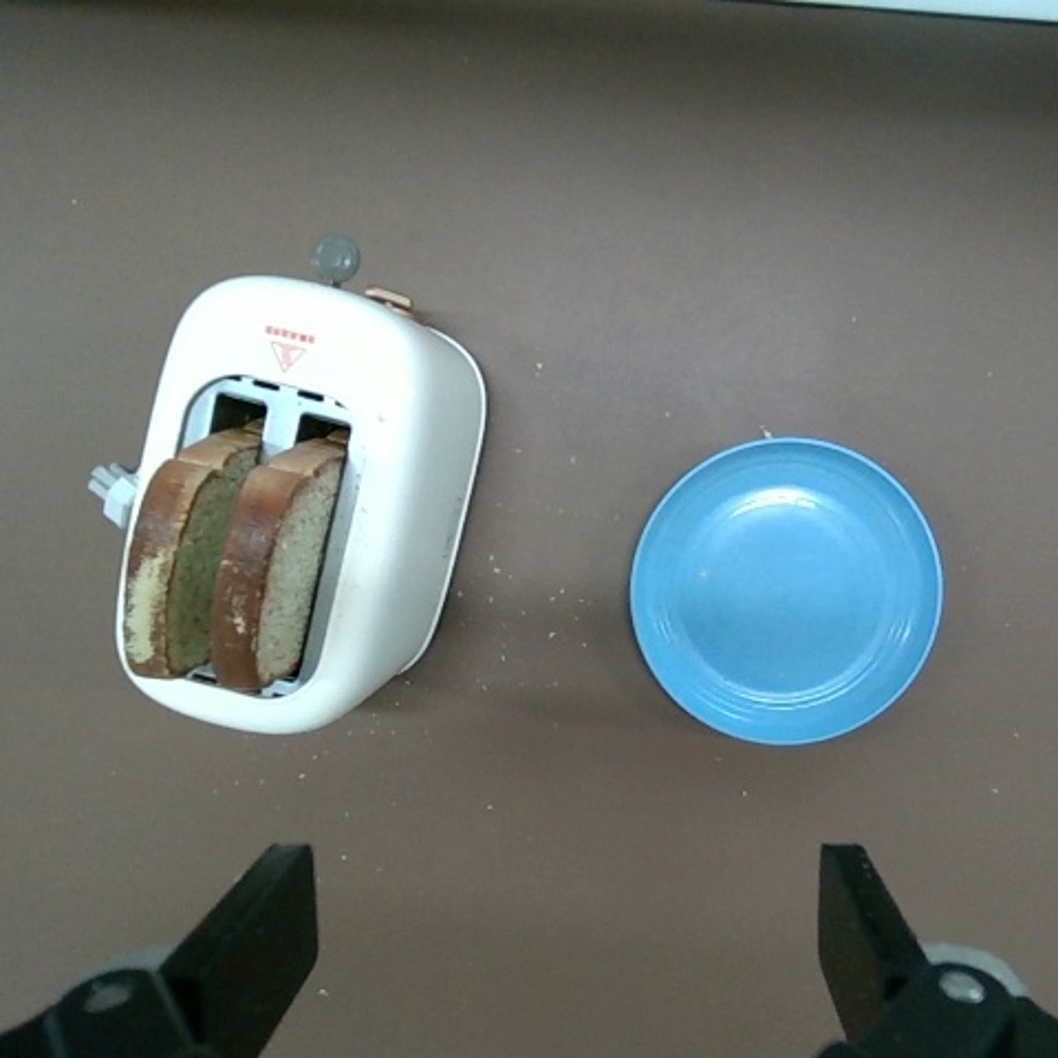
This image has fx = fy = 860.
Input: Tell me the width of the blue plate in the real world. Use centimeters. Round it.
Output: 20 cm.
Input: Measure how far the white toaster at pixel column 311, row 358 and the blue plate at pixel column 785, row 571 are from each other. Use centimeters. Round it.
Output: 32 cm.
Input: Can you tell how far the blue plate is from the camera? Use centimeters. Round it.
Output: 56 cm.
Input: Estimate the camera's range to the white toaster. Use centimeters. Round it.
Output: 40 cm.
